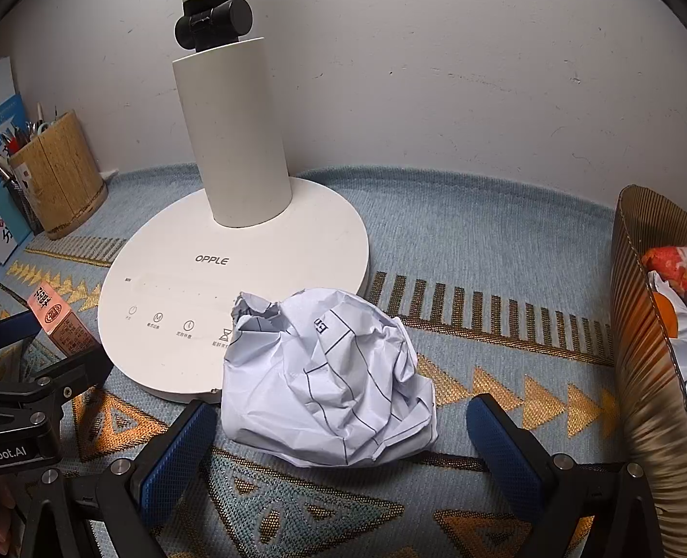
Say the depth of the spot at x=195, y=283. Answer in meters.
Approximately 0.131 m
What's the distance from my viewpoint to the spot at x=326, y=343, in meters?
Approximately 0.071 m
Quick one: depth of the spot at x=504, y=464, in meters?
Approximately 0.069 m
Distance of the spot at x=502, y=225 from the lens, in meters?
Approximately 0.178 m
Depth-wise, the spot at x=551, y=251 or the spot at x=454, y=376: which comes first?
The spot at x=454, y=376
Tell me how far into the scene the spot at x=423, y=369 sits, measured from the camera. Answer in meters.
Approximately 0.117 m
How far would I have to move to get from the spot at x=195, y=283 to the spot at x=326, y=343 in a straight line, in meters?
Approximately 0.091 m
